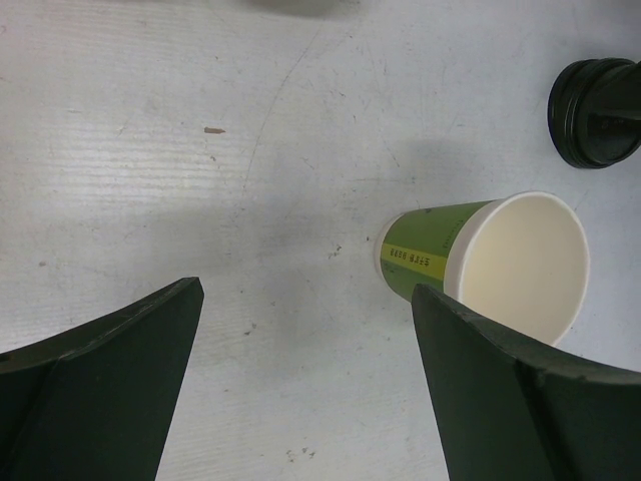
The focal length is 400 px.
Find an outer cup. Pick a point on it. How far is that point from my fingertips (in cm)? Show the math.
Where the fingertips would meet: at (305, 290), depth ≈ 14.9 cm
Outer cup: at (511, 256), depth ≈ 23.6 cm
Forward = object depth - fingertip depth = 23.6 - 14.9 = 8.7 cm
Right of the fingertips ≈ 12.1 cm
Down from the fingertips ≈ -1.0 cm
Total distance = √(forward² + right² + down²) = √(8.7² + 12.1² + (-1.0)²) = 14.9 cm
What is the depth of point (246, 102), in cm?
24.8
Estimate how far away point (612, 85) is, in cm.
31.1
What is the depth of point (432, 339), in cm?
12.4
